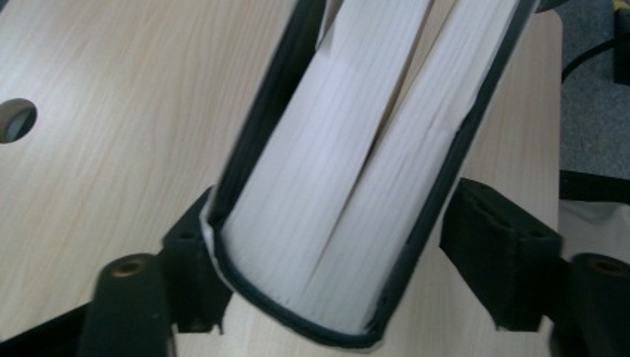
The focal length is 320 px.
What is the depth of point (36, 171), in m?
0.30
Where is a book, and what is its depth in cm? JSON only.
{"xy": [314, 240], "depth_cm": 8.7}
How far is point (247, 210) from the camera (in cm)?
7.3
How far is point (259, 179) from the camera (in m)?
0.08
